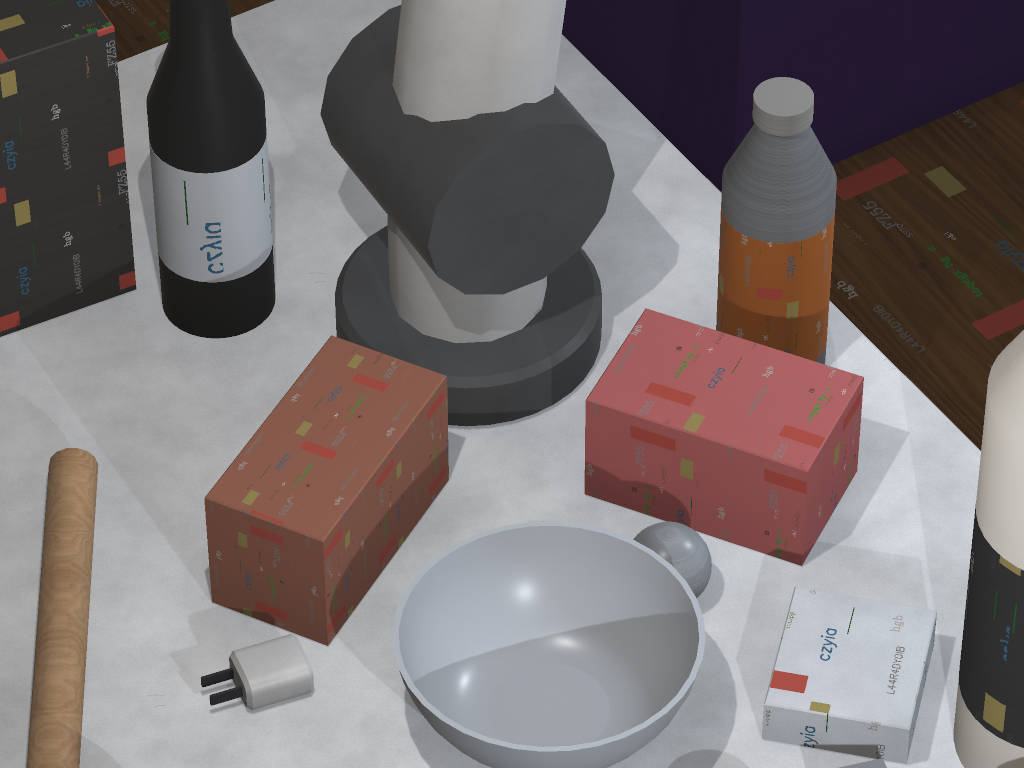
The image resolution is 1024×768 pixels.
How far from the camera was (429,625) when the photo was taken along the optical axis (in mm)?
2139

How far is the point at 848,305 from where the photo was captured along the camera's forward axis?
11.398 feet

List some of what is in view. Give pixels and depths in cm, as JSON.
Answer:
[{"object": "bottle", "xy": [778, 227], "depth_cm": 222.0}, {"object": "box", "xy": [328, 489], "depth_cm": 214.7}]

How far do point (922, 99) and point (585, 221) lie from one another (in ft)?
4.62

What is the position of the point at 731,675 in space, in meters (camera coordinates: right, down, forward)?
(0.106, 0.141, 2.160)

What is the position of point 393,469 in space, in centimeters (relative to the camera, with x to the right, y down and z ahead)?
(-5.8, 4.2, 217.8)

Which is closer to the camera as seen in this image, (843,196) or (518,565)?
(518,565)

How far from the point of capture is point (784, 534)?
220.2 centimetres

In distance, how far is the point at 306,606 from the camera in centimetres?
216.2

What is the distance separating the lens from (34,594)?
2201 mm

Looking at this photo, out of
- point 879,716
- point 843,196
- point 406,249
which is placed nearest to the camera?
point 879,716

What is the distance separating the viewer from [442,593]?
7.038ft

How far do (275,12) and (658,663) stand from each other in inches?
21.91

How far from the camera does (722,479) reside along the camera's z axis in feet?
7.21

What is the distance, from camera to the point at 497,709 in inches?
84.24

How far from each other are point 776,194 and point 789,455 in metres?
0.13

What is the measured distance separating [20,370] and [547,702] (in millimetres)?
360

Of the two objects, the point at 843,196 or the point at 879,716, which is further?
the point at 843,196
